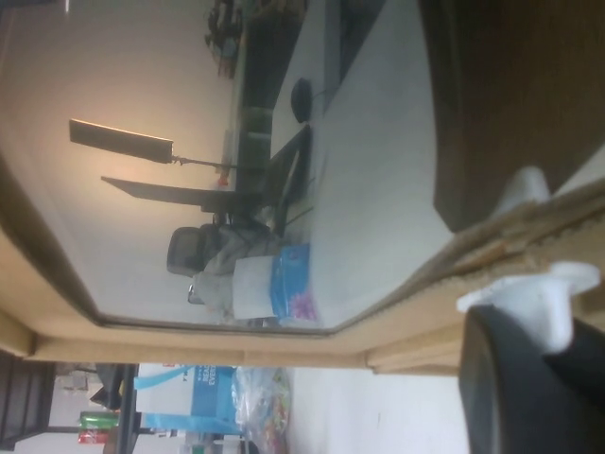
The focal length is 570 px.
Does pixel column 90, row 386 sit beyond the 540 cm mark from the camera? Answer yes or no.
No.
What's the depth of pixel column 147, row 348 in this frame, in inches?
Roughly 8.9 in.
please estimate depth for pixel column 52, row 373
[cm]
Roughly 294.2 cm.
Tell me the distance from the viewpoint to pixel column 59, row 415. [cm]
Roughly 294.4 cm.
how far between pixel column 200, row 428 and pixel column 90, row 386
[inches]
Roughly 73.3 in.
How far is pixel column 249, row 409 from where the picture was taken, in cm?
Roughly 119.9 cm.
